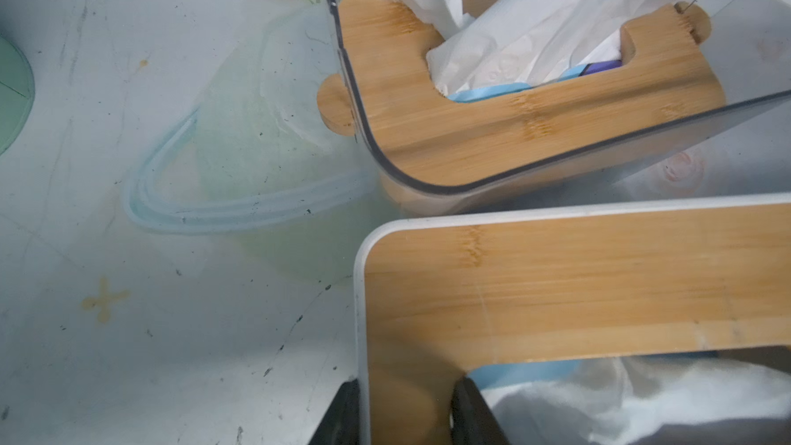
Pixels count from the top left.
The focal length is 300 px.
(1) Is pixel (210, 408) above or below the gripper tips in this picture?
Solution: Below.
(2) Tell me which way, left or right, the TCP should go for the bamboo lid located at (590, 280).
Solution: Right.
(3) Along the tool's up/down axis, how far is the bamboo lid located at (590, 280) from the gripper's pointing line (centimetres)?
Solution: 2.7 centimeters up.
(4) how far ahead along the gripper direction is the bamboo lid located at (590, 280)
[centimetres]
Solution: 1.4 centimeters.
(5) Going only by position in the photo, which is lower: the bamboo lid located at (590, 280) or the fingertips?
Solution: The fingertips.
